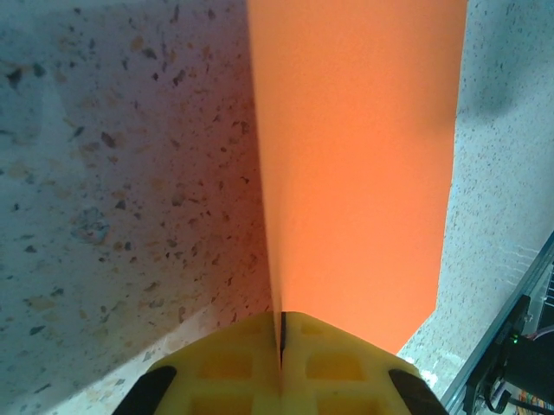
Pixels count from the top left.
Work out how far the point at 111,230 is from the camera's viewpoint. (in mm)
Roughly 78mm.
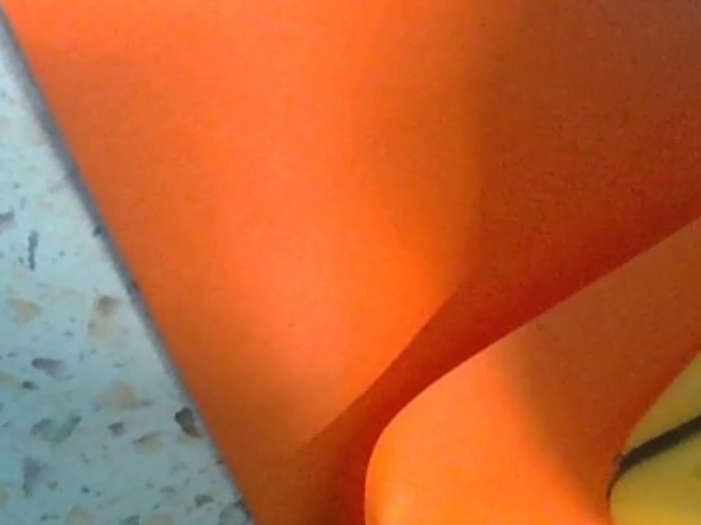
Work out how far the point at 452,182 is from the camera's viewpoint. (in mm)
Roughly 95mm.
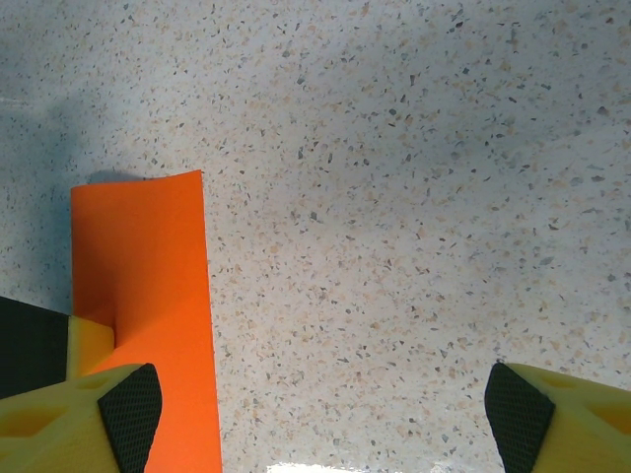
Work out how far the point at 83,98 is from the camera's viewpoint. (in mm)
Roughly 260mm.
